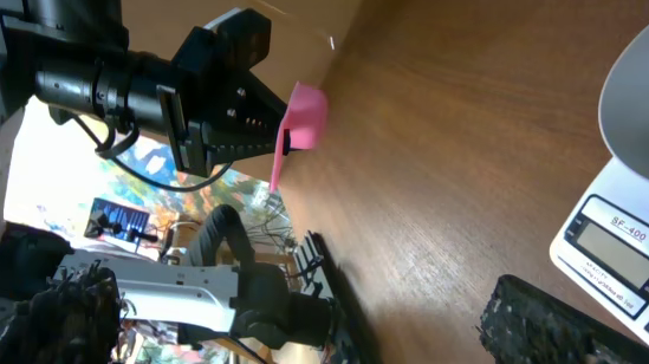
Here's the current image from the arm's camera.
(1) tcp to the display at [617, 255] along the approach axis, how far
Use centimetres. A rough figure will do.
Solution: About 13 centimetres, forward only.
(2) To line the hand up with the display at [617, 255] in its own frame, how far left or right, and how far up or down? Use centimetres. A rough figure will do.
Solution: Go 21 centimetres right and 10 centimetres down.
